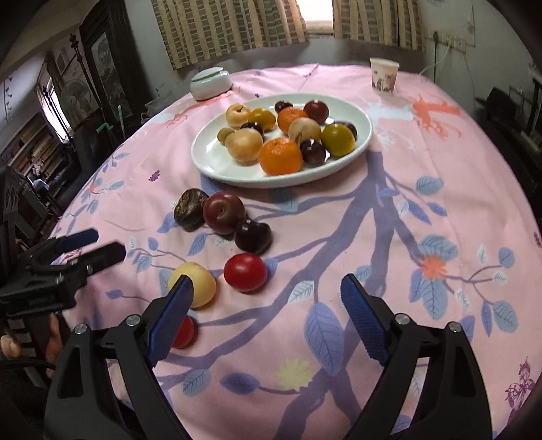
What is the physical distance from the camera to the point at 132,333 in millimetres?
59

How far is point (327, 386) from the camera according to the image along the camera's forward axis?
10.1 cm

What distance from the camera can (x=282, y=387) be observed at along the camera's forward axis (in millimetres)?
104

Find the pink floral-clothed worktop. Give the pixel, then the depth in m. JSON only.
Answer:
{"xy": [423, 190], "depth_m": 0.182}

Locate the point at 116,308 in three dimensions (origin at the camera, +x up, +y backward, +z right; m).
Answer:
(-0.091, -0.159, -0.157)

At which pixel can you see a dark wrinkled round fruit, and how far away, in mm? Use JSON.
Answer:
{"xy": [190, 209], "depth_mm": 198}

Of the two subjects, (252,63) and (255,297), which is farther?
(252,63)

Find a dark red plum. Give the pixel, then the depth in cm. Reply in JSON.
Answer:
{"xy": [224, 213], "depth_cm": 17.9}

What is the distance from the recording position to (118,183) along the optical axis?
334mm

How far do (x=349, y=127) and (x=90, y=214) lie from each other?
46.3 centimetres

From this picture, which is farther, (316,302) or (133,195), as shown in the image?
(133,195)

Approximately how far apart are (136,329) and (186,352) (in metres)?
0.092

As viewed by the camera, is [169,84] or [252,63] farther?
[169,84]

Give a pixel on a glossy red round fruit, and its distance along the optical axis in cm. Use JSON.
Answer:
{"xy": [246, 272], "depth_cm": 14.6}

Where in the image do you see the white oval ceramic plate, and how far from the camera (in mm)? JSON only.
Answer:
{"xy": [217, 166], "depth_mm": 267}

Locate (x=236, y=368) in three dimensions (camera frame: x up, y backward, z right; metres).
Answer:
(-0.102, -0.117, -0.022)

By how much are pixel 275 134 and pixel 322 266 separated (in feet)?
0.710

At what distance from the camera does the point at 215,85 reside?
1.692 ft

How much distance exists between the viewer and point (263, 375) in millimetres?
112

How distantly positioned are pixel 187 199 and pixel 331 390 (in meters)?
0.212

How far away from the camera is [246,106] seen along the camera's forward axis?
0.342 metres

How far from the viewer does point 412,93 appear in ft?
1.132

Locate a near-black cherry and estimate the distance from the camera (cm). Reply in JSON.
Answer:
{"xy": [252, 236], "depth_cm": 17.0}
